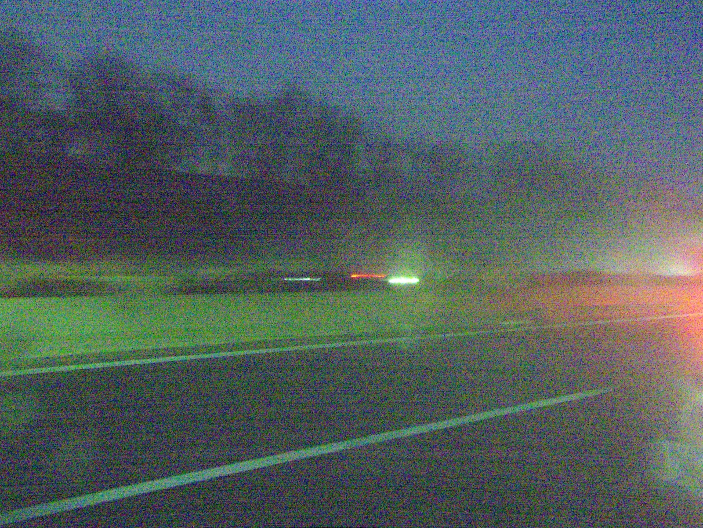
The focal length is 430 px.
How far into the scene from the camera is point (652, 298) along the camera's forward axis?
16873 mm

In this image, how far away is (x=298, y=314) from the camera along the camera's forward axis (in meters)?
9.21

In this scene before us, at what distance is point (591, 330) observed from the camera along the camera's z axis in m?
10.5

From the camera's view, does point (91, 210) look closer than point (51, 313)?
No

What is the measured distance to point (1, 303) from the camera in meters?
6.63

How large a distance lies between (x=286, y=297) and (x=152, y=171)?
42075mm

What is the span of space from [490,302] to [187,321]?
8.18 metres

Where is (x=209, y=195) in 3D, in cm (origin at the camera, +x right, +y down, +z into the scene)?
(-1248, -576, 3769)

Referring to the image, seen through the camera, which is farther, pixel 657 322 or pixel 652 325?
pixel 657 322

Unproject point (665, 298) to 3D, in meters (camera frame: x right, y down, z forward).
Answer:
(12.18, 1.26, 17.18)

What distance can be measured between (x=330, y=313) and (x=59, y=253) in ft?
90.9

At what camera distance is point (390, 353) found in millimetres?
7229

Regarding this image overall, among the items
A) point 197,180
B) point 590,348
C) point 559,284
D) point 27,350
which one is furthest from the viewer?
point 197,180

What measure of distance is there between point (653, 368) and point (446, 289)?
5164 mm

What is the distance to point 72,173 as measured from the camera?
4171 cm

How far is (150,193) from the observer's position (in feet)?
119

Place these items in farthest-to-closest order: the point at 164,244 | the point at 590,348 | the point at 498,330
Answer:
the point at 164,244 → the point at 498,330 → the point at 590,348

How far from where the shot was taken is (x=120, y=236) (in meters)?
35.7

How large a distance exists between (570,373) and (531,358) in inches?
38.3

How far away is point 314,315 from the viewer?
9387 millimetres

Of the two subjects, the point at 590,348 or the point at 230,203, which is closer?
the point at 590,348

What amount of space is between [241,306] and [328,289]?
6.79 feet

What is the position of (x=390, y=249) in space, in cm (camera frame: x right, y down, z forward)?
(399, -141, 4468)
